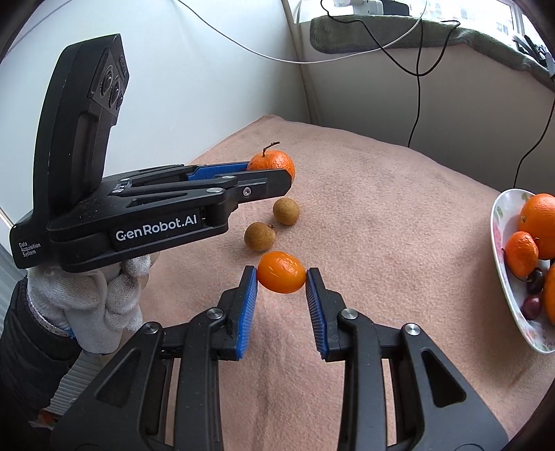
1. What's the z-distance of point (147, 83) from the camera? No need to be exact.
Point (147, 83) sits about 21 cm away.
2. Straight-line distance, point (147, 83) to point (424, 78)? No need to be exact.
approx 43 cm
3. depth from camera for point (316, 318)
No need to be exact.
8 cm from the camera.
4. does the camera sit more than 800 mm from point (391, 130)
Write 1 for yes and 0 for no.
0
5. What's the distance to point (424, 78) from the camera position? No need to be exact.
Depth: 23 cm.
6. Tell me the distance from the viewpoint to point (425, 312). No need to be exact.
12 cm from the camera.
